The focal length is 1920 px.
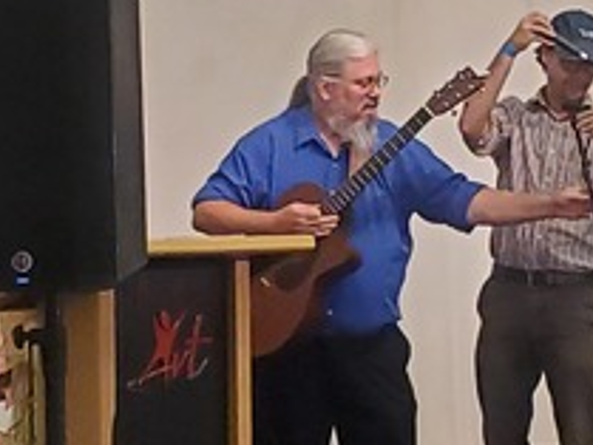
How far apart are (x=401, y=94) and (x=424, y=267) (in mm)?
550

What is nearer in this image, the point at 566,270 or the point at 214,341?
the point at 214,341

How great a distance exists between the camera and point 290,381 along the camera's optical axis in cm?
505

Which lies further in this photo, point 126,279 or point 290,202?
point 290,202

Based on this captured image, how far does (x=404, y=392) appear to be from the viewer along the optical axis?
514 centimetres

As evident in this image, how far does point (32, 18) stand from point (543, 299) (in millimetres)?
2046

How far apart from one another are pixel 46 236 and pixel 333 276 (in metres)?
1.87

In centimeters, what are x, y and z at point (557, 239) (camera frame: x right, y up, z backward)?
(69, -4, -506)

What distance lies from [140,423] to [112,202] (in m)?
0.67

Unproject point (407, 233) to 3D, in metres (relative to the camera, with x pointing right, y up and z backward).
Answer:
(0.31, -0.03, -5.39)

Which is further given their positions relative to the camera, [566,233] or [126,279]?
[566,233]

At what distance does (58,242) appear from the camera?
3336 mm

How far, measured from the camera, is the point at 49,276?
3340mm

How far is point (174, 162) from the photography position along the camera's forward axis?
5.79 m

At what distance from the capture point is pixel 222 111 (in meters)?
5.80

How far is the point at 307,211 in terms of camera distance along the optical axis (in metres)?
5.08

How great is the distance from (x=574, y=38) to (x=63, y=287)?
220cm

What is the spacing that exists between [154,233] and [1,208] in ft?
7.86

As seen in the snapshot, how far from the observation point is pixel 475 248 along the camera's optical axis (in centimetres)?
610

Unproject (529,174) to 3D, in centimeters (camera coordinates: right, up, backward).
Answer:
(63, 13, -519)

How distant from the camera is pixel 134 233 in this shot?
346 cm
